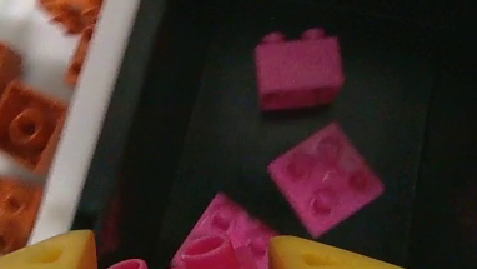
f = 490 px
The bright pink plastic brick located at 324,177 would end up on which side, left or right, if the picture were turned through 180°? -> left
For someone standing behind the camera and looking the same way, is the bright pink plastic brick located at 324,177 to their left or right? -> right
